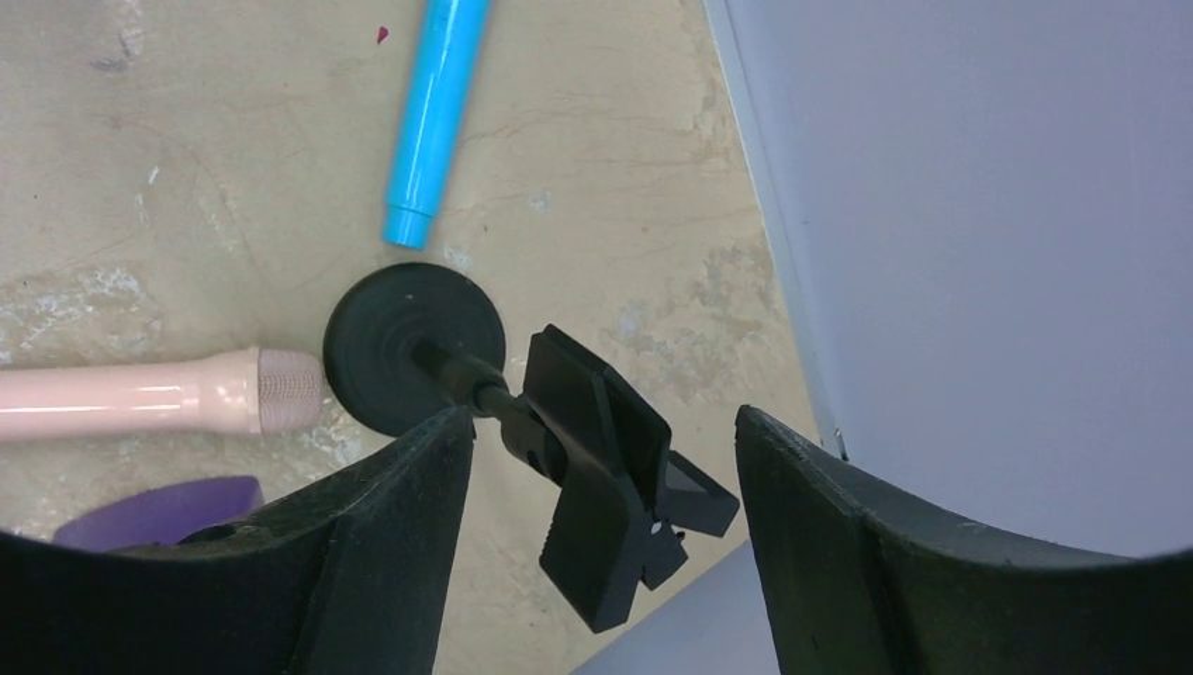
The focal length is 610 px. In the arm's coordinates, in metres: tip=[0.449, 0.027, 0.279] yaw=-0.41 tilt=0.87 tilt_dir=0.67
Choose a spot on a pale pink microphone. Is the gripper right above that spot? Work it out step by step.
Pale pink microphone: pixel (238, 393)
Where the gripper would land: (600, 453)
Error right in the picture ≈ -0.084 m
Error up in the picture ≈ -0.008 m (measured parallel to the ground, though from here the point appears above the landing spot)
Picture right, in the arm's axes = (cos(yaw), sin(yaw)) = (cos(-0.41), sin(-0.41)) = (0.917, -0.399)
Picture up, in the arm's axes = (-sin(yaw), cos(yaw)) = (0.399, 0.917)
Move = error right × picture right + error up × picture up = -0.084 × (0.917, -0.399) + (-0.008) × (0.399, 0.917) = (-0.080, 0.026) m
Target = tip + move = (0.449, 0.027) + (-0.080, 0.026) = (0.369, 0.053) m
Distance to move = √((-0.080)² + 0.026²) = 0.084 m
Lined up (within 0.02 m)? 0.084 ≥ 0.02, so no
